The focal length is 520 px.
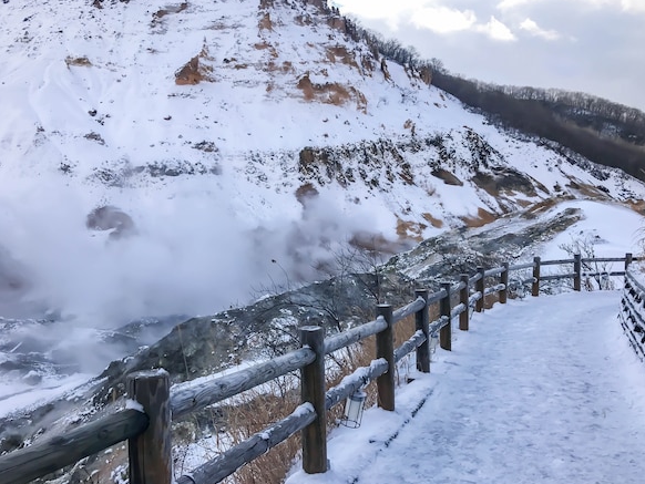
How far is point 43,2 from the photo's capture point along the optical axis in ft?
134

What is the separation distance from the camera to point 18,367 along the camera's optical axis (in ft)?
45.3

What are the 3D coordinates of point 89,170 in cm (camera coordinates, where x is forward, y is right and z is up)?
(2583, -1141, 352)

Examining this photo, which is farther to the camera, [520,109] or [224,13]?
[520,109]

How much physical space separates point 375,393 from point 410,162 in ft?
104

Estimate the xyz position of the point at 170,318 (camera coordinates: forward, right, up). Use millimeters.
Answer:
(17814, -5163, -2593)

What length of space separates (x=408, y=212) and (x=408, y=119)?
12690 mm

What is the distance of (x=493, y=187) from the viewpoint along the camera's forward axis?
36880 mm

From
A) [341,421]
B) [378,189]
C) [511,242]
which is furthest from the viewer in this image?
[378,189]

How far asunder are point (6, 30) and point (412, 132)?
1163 inches

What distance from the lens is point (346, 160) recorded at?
109 ft

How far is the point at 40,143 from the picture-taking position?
26.3 metres

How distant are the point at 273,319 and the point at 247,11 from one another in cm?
3572

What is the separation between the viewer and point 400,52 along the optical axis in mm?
79969

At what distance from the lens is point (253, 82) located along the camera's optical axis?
1429 inches

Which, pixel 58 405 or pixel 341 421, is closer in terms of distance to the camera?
pixel 341 421

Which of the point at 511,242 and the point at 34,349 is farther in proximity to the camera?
the point at 511,242

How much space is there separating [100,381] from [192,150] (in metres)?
19.0

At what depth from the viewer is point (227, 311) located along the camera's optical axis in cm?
1416

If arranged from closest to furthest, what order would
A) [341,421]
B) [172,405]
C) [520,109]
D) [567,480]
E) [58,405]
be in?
1. [172,405]
2. [567,480]
3. [341,421]
4. [58,405]
5. [520,109]

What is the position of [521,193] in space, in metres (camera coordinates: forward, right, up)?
(37.01, 14.08, 3.45)

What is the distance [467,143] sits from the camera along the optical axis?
40551mm

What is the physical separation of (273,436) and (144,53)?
38.8m
